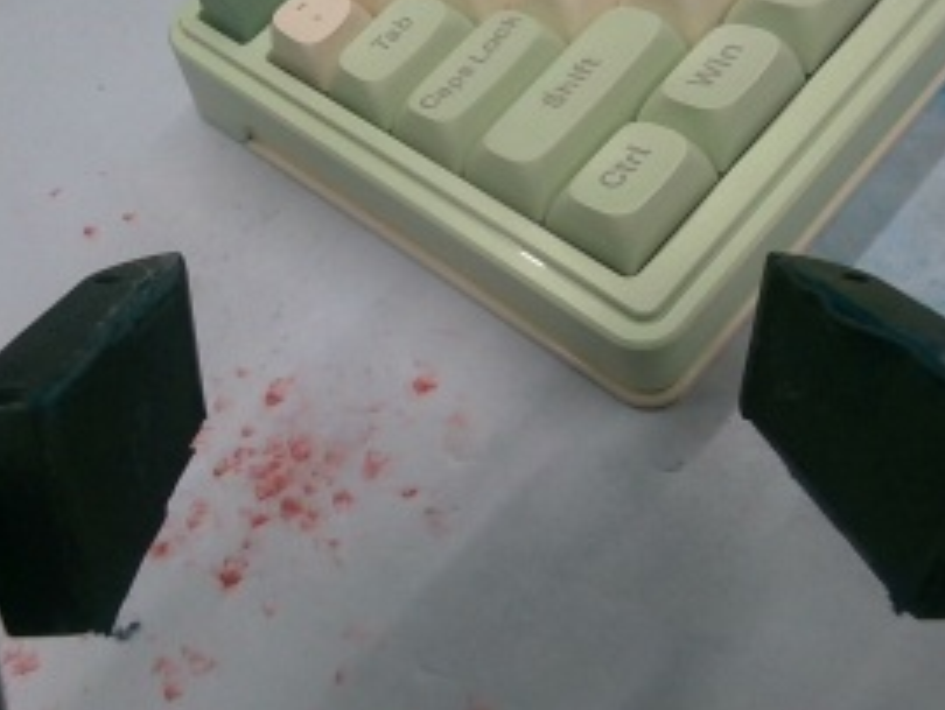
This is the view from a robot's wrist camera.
| required jaw opening for the ctrl key at pixel column 649, row 180 | 2.2 cm |
